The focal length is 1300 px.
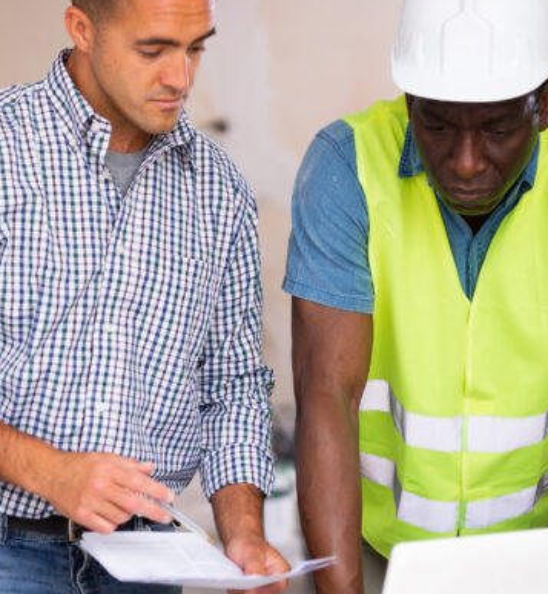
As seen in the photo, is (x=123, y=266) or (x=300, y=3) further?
(x=300, y=3)

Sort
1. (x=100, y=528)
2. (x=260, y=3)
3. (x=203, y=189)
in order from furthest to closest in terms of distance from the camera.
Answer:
(x=260, y=3) → (x=203, y=189) → (x=100, y=528)

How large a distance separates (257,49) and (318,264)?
4786 millimetres

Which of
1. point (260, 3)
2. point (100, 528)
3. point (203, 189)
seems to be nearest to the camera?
point (100, 528)

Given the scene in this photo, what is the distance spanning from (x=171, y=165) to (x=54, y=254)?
0.73 ft

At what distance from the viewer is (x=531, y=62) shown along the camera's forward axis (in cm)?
154

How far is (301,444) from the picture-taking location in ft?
5.44

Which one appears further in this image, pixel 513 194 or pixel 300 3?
pixel 300 3

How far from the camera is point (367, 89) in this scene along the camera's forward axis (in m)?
6.35

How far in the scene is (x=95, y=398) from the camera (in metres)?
1.56

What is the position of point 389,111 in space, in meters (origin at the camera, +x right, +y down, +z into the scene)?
(0.16, -0.25, 1.78)

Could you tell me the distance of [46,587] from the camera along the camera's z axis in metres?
1.57

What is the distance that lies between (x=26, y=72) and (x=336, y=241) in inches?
189

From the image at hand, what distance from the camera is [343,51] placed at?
631cm

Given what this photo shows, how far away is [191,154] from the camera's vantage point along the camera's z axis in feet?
5.59

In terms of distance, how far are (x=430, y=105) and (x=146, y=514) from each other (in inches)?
22.7

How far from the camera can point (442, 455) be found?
173cm

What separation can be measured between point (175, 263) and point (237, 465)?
0.28 m

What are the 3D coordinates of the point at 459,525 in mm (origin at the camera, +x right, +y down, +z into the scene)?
(254, 312, 1768)

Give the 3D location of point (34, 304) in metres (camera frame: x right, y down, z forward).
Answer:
(-0.29, 0.01, 1.55)

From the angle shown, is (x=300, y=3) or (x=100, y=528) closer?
(x=100, y=528)

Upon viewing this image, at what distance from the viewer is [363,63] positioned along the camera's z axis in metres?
6.32

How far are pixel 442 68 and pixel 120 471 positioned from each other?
23.4 inches
